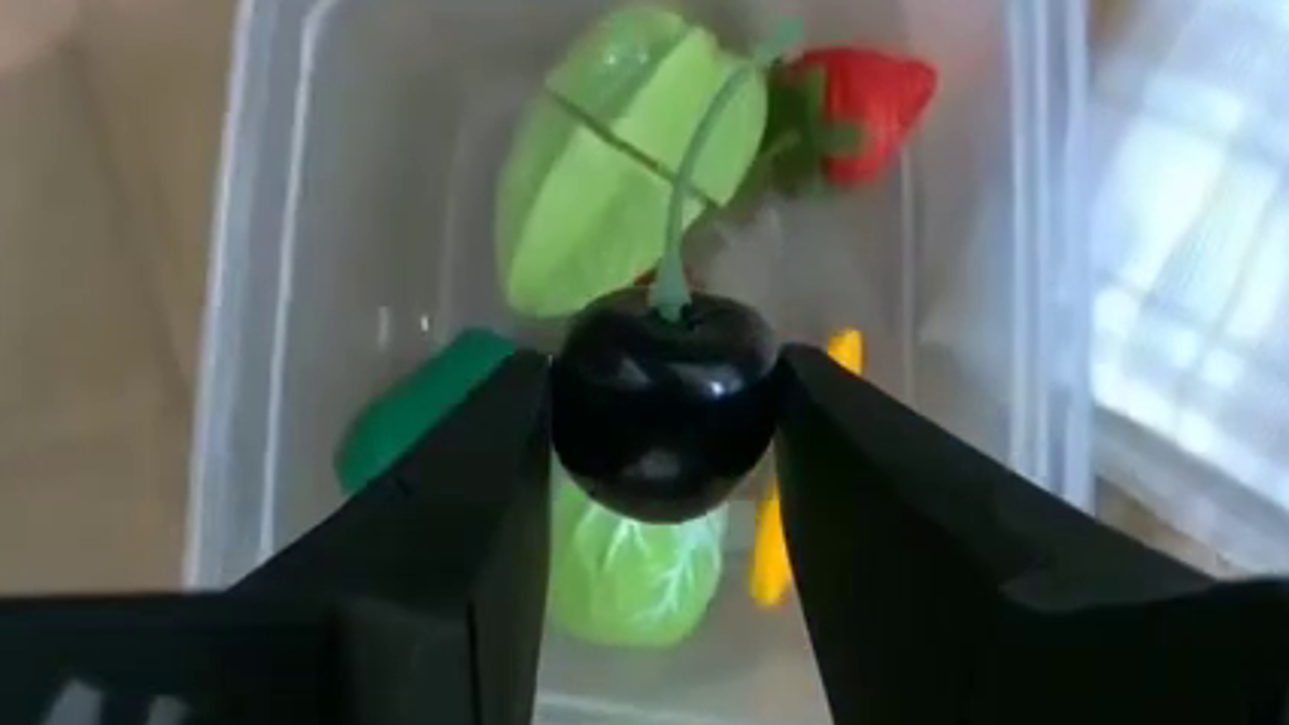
Q: If they were matching objects, which would take up more pixels in this wrist-camera shot, the strawberry seen at (847,89) or the dark cherry seen at (665,389)?
A: The dark cherry
Q: A shout from the camera bounces off each object. Which of the dark cherry seen at (665,389) or the strawberry seen at (847,89) sends its echo back quicker?
A: The dark cherry
